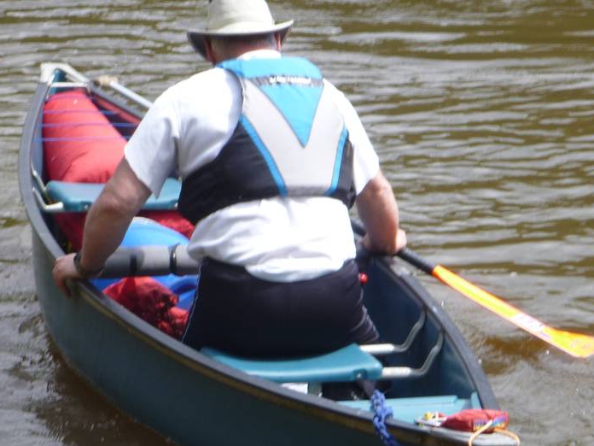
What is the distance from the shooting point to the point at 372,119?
53.2 feet

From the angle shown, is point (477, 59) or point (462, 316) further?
point (477, 59)

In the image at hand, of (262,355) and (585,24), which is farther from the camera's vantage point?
(585,24)

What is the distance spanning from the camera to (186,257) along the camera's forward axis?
30.3 feet

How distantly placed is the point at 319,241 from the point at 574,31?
37.1 feet

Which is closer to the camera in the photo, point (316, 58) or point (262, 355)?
point (262, 355)

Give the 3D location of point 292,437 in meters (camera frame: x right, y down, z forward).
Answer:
(-0.01, 0.65, 7.98)

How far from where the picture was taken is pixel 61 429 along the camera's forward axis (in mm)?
10015

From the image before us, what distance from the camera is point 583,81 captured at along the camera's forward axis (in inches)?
674

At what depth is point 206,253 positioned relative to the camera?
8238 millimetres

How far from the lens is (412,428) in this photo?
23.3 feet

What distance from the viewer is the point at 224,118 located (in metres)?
7.99

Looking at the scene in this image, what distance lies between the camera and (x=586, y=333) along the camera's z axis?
1097 cm

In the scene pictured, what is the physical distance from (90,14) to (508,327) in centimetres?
1008

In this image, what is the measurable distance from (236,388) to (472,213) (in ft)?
18.3

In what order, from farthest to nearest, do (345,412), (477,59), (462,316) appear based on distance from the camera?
(477,59) > (462,316) > (345,412)

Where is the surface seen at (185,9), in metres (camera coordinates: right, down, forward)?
(-0.87, -1.67, 20.61)

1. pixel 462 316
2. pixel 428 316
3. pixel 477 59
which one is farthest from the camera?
pixel 477 59

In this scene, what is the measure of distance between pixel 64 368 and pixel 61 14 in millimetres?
10093

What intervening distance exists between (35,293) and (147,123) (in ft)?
14.9

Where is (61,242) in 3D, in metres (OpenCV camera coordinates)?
(-1.05, 0.09, 11.72)

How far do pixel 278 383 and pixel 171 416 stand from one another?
112 cm

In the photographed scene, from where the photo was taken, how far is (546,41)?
18820 mm
